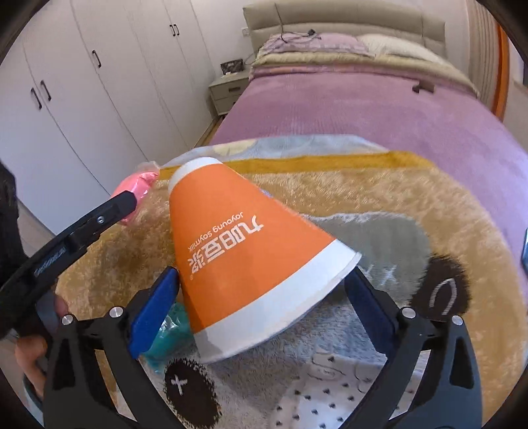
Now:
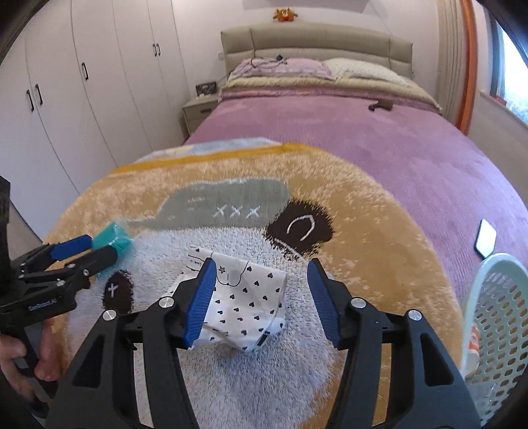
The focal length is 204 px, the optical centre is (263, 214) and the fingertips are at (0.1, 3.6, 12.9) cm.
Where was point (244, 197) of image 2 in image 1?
[372, 249]
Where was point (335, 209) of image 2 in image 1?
[470, 266]
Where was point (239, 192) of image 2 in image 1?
[364, 239]
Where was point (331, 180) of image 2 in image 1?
[463, 222]
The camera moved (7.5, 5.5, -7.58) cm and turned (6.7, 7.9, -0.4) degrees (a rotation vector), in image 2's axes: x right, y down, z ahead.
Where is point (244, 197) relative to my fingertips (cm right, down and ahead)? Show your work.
Same point in image 1: (372, 249)
Lens distortion: too large to triangulate
Depth by eye ≈ 20.1 cm
Right of the camera = (x - centre x) × depth / focal length = (244 - 263) × 20.1 / 204 = -1.9 cm
Down from the camera = (y - centre y) × depth / focal length = (197 - 214) × 20.1 / 204 = -1.7 cm
From the fingertips = (right, down, depth) - fingertips = (-1.9, -1.7, 20.1) - (0.1, 3.6, 12.9) = (-2.0, -5.3, 7.2) cm
Between the fingers? no
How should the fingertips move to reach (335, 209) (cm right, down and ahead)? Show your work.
Same point in image 1: (470, 266)
Lens distortion: too large to triangulate
Depth by eye ≈ 17.6 cm
Right of the camera ≈ 6.4 cm
Down from the camera ≈ -0.5 cm
From the fingertips = (right, down, depth) - fingertips = (6.4, -0.5, 17.6) - (0.1, 3.6, 12.9) = (6.3, -4.1, 4.7) cm
Between the fingers? no
